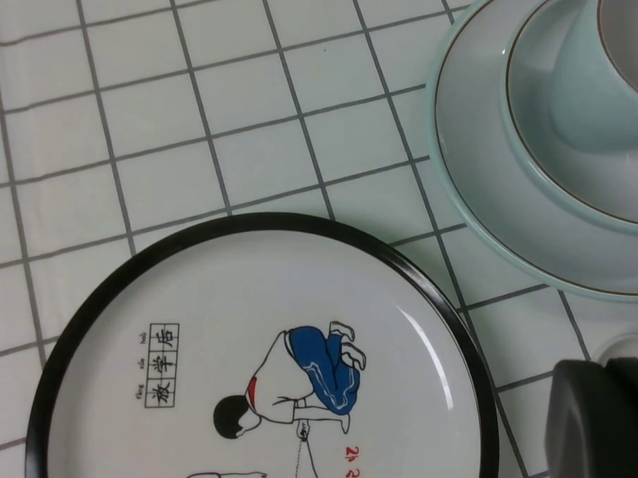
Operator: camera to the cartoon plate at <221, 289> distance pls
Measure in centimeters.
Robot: ~29.0 centimeters
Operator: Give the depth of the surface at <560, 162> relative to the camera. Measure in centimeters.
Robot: ~30.2 centimeters
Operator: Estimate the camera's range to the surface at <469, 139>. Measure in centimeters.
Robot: ~31.0 centimeters
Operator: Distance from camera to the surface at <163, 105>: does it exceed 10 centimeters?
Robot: yes
